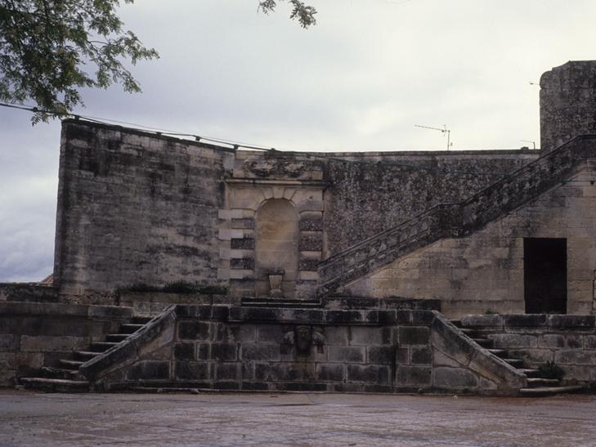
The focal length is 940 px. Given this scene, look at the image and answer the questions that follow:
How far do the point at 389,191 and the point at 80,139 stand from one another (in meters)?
7.66

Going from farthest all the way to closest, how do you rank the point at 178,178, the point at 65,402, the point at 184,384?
the point at 178,178, the point at 184,384, the point at 65,402

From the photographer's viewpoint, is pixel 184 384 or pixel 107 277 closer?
pixel 184 384

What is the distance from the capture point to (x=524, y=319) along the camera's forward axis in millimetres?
13560

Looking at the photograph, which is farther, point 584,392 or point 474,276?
point 474,276

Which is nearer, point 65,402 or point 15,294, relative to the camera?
point 65,402

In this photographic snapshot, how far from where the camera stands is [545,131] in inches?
985

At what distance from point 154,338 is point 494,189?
34.9ft

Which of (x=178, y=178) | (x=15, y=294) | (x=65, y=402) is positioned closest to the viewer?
(x=65, y=402)

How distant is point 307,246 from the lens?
23.4 m

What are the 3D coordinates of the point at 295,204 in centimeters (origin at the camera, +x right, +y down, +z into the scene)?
(-6, -47, 2358)

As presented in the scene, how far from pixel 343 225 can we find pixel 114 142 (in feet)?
19.8

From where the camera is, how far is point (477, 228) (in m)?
20.9

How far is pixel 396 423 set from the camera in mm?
7599

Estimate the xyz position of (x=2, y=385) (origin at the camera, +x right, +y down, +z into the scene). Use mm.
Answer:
(-4017, 2203, 12739)

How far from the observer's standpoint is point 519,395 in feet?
40.2

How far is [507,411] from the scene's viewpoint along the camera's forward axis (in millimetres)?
9330

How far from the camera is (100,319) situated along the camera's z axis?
1367 cm

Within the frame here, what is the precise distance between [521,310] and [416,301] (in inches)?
93.1

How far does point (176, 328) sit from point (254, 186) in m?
10.7

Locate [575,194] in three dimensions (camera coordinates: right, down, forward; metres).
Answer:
(6.32, -0.67, 21.23)

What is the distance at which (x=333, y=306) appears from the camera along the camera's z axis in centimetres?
2039

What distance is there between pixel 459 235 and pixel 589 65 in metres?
7.32
